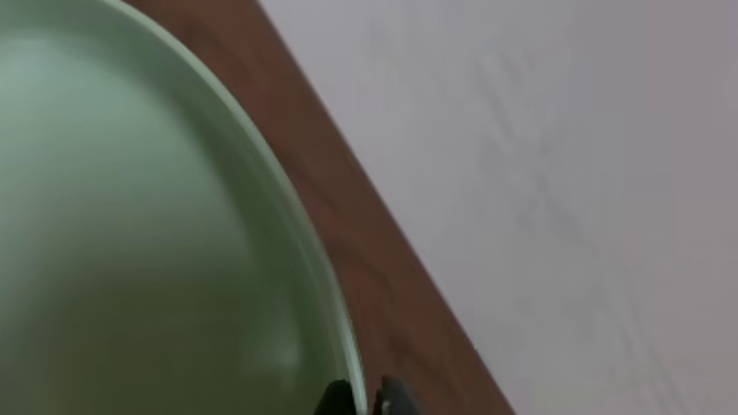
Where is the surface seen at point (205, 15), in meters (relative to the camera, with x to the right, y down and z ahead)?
(-0.131, -0.154, 0.474)

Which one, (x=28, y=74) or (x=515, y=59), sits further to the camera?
(x=515, y=59)

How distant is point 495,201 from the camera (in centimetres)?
52.1

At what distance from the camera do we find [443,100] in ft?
1.632

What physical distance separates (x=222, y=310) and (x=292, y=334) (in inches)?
0.61

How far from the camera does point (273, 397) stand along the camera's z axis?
10.7 centimetres

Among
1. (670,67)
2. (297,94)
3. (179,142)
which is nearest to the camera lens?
(179,142)

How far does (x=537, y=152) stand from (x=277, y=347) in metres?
0.417

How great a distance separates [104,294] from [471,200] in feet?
1.419

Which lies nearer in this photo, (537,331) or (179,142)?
(179,142)

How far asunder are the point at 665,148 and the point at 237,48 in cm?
34.2

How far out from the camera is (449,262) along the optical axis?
567 millimetres

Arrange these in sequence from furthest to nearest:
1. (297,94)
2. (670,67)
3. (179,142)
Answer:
(297,94) → (670,67) → (179,142)

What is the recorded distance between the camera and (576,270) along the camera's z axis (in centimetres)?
52.1

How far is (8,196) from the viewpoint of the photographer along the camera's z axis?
0.125m

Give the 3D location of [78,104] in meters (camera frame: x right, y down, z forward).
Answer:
(-0.058, -0.020, 0.116)

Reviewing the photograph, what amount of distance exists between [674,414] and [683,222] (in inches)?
7.63

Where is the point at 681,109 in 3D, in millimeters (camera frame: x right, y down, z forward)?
(225, -71, 436)

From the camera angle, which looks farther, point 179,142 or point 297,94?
point 297,94

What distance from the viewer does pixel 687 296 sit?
495mm

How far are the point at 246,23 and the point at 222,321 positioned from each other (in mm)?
447

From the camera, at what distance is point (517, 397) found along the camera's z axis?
60.5 cm

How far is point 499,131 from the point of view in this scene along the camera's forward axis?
0.492 meters
